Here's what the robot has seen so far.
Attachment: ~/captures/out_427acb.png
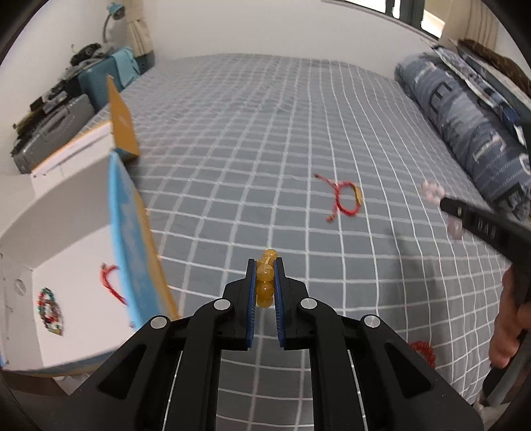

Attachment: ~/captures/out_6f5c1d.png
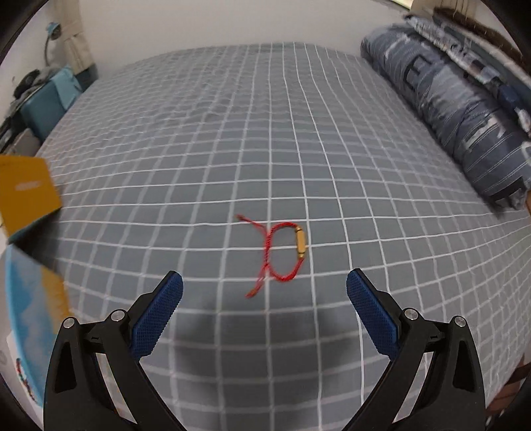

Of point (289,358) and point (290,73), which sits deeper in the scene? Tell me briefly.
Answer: Point (290,73) is further.
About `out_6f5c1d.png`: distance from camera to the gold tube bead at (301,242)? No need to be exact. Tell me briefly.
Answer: Around 23 cm.
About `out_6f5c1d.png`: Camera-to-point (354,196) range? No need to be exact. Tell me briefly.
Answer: Close to 28 cm.
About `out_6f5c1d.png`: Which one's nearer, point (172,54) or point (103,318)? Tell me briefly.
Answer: Closer: point (103,318)
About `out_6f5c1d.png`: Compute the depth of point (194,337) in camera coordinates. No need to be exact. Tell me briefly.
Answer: The camera is 17 cm from point (194,337).
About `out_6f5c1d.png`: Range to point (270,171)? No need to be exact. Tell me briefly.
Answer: 31 cm from the camera.
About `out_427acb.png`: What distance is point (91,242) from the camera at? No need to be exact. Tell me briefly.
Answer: Close to 25 cm.
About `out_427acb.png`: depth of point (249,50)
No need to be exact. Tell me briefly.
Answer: Somewhere near 81 cm.
